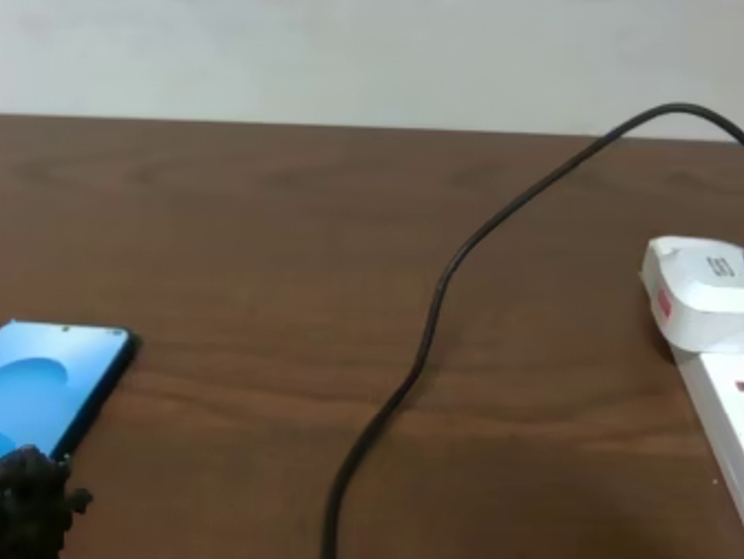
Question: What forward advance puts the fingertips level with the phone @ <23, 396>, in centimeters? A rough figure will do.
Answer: ~20 cm

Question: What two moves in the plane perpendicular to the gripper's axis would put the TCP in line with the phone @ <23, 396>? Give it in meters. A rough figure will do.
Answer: left by 0.17 m, down by 0.13 m

